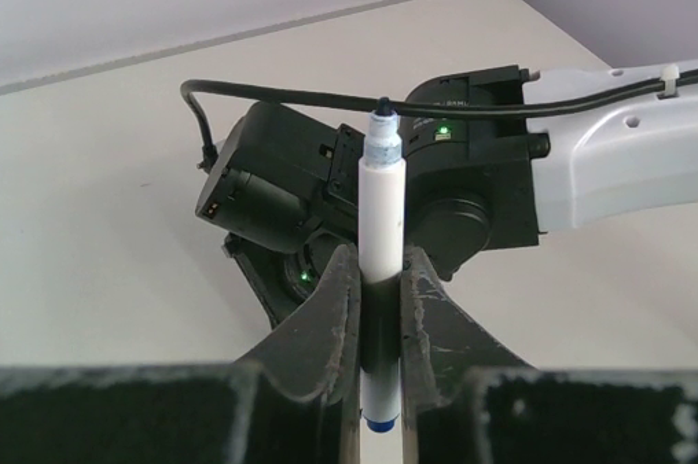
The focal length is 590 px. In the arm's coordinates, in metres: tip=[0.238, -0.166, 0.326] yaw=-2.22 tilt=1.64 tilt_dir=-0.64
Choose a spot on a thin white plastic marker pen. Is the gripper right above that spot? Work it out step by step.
Thin white plastic marker pen: at (381, 165)
Going straight down, the gripper lands: below the image
Error right in the image ≈ -0.009 m
Error up in the image ≈ -0.010 m (measured parallel to the ground, though from here the point appears above the landing spot)
Image right, in the arm's axes = (cos(yaw), sin(yaw)) = (cos(-2.22), sin(-2.22)) = (-0.605, -0.797)
Image up, in the arm's axes = (-sin(yaw), cos(yaw)) = (0.797, -0.605)
Move = error right × image right + error up × image up = -0.009 × (-0.605, -0.797) + (-0.010) × (0.797, -0.605) = (-0.003, 0.013) m
Target = tip + move = (0.238, -0.166) + (-0.003, 0.013) = (0.235, -0.153) m
Distance to move = √((-0.003)² + 0.013²) = 0.013 m
Lined up (within 0.02 m)? 0.013 < 0.02, so yes
